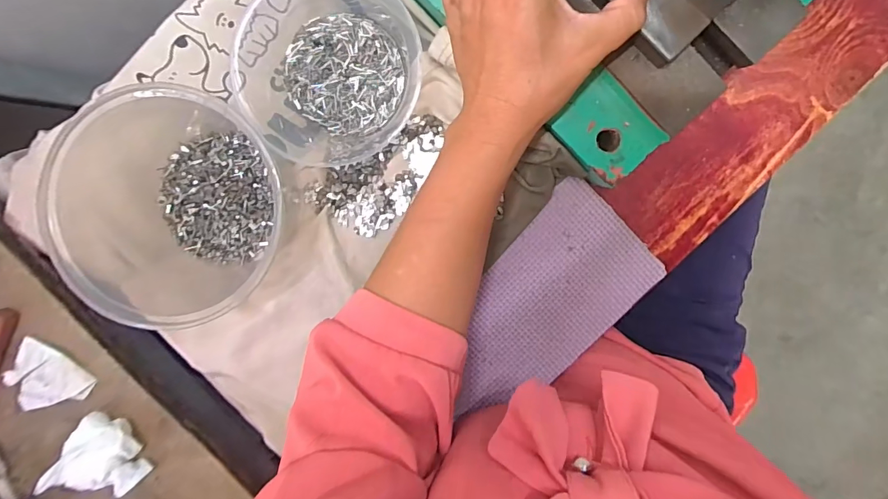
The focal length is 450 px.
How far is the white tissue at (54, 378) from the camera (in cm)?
30.4
